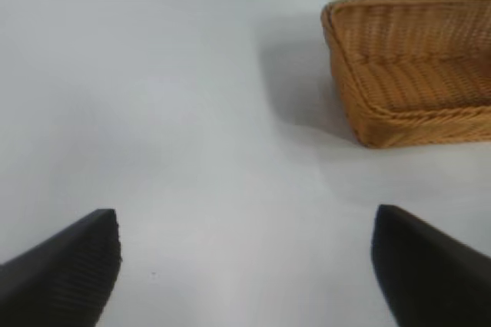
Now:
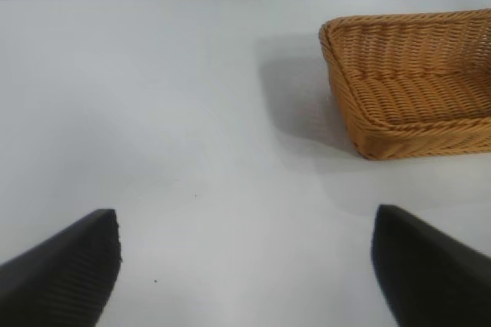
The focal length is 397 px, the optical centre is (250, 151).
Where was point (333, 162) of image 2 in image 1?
[333, 150]
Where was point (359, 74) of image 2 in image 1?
[362, 58]
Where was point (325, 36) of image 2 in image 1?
[327, 18]
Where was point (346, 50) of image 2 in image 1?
[348, 33]
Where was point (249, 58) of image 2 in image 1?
[247, 42]
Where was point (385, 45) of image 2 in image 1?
[388, 28]
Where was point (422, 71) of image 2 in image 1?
[426, 56]
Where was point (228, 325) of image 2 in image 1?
[226, 317]
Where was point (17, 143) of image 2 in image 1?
[9, 130]
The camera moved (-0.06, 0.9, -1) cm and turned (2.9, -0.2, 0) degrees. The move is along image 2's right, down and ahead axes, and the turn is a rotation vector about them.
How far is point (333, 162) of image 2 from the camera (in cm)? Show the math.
Match in image 1: (333, 150)
Lens distortion: small
Corrected for the turn = (333, 150) rotated by (-2.9, 0.2, 0) degrees = (335, 170)
Disparity in y = 170 - 162 = 8 px, too small to triangulate
Depth: about 46.3 cm
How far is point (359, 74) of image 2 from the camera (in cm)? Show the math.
Match in image 1: (362, 58)
Lens distortion: small
Corrected for the turn = (362, 58) rotated by (-2.9, 0.2, 0) degrees = (362, 79)
Disparity in y = 79 - 74 = 5 px, too small to triangulate
Depth: about 54.1 cm
